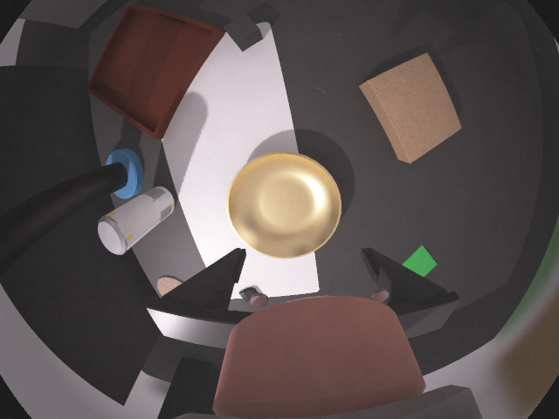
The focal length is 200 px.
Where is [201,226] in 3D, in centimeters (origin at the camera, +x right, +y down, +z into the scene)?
(-13.0, 2.8, 31.9)

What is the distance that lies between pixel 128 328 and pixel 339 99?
747mm

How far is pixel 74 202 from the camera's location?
0.159m

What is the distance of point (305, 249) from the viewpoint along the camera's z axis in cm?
29.5

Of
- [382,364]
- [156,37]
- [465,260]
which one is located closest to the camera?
[382,364]

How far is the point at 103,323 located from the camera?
326mm

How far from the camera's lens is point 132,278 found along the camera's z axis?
0.485 m

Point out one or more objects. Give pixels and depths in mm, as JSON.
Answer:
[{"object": "tile", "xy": [420, 262], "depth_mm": 318}, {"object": "tray", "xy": [151, 65], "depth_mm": 216}, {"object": "cube", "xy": [244, 32], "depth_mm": 176}, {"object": "box", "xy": [412, 106], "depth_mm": 194}, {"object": "bowl", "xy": [283, 205], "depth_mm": 291}, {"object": "plug", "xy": [247, 293], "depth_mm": 357}]

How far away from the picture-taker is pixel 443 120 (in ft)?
0.634

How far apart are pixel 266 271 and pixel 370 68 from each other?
36.4 centimetres

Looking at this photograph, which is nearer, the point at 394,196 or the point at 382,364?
the point at 382,364

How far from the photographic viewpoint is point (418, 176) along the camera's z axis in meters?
0.262

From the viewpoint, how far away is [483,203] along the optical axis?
263 mm

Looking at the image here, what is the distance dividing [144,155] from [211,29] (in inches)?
8.84

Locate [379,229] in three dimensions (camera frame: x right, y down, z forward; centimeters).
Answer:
(16.3, 3.2, 30.0)

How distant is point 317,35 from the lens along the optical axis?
198 mm

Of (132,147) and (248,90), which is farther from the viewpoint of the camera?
(132,147)

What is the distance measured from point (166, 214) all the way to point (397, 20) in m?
0.474
